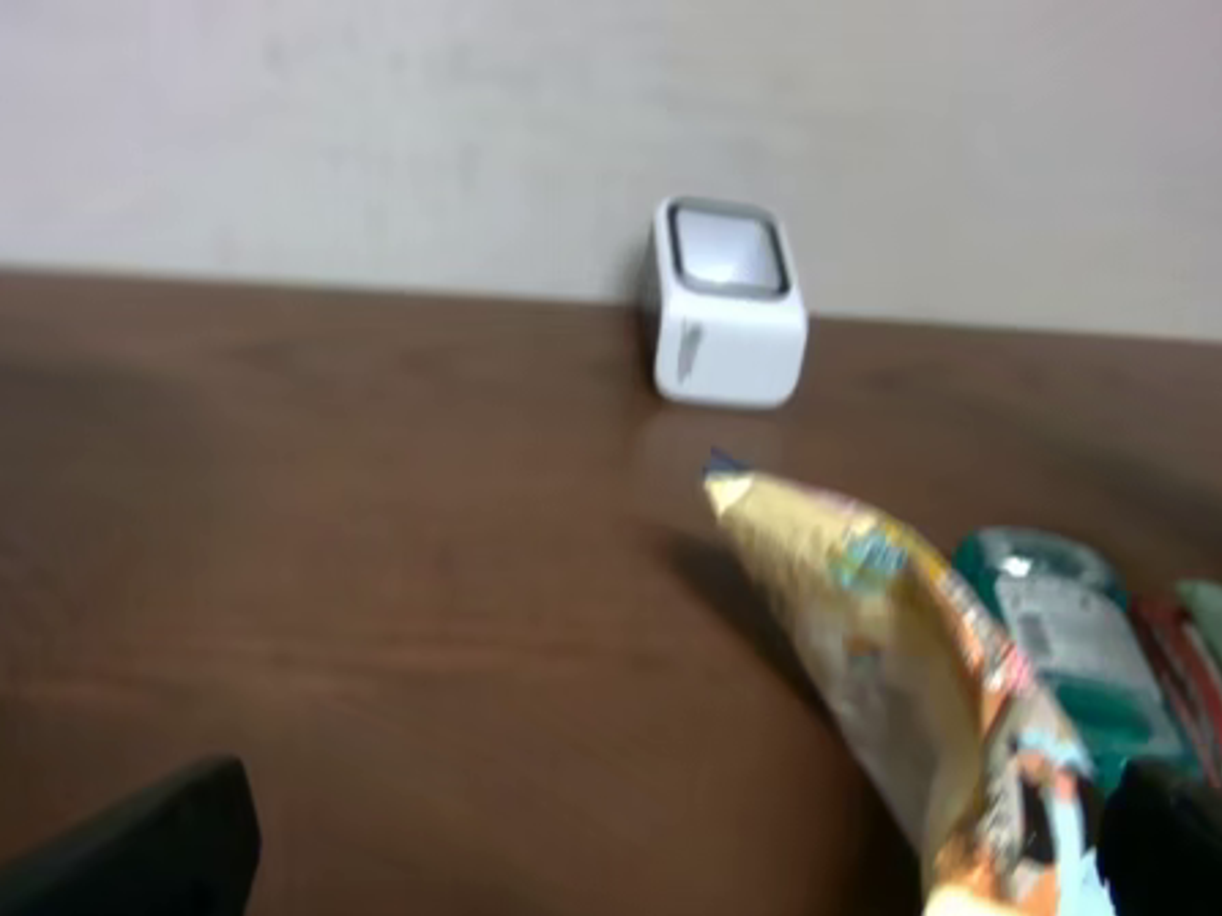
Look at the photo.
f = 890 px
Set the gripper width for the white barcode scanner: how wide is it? 92 mm
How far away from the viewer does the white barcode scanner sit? 506 mm
